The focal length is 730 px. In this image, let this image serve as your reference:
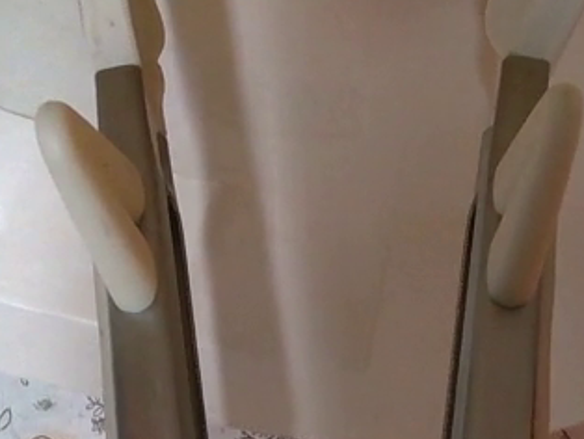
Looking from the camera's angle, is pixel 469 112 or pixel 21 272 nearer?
pixel 21 272

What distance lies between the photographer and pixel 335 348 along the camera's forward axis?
0.687ft

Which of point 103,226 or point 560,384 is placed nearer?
point 103,226

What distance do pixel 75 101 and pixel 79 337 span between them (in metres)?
0.060

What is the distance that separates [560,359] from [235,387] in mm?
113

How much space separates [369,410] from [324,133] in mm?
83

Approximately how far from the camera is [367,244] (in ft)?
0.702

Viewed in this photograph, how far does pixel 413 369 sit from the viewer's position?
21.7cm

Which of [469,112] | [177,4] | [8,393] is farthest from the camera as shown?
[469,112]

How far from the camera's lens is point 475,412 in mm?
78

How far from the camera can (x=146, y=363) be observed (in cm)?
8.2

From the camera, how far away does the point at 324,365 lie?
0.208 meters

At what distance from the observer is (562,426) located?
24.1cm

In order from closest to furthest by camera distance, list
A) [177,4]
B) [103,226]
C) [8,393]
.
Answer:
[103,226] → [8,393] → [177,4]

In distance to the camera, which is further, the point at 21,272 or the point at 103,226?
the point at 21,272

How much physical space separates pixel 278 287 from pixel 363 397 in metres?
0.043

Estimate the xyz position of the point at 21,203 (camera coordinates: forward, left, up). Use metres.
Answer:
(0.184, 0.067, 0.004)

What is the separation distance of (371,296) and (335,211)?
2.7 centimetres

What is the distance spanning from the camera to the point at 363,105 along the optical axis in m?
0.217

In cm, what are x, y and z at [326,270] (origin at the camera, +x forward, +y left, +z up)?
(21.0, -1.0, -1.5)

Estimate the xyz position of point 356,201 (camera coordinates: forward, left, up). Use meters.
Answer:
(0.214, -0.019, 0.005)

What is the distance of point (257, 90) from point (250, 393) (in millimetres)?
84

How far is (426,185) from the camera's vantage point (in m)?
0.221
